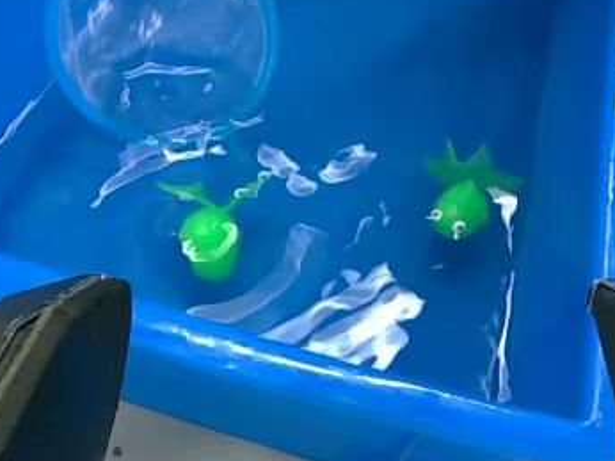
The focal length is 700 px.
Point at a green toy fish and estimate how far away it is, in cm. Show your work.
Location: (463, 207)
Opposite edges: (429, 160), (490, 216)
Span in the image = sqrt((490 - 429)^2 + (216 - 160)^2) = 83 px
Real span: about 2.9 cm
Distance from the camera = focal length * real span / span in the image = 700 * 2.9 / 83 = 24.5 cm
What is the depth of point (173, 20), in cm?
22.8
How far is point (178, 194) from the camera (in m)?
0.221
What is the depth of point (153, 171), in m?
0.228
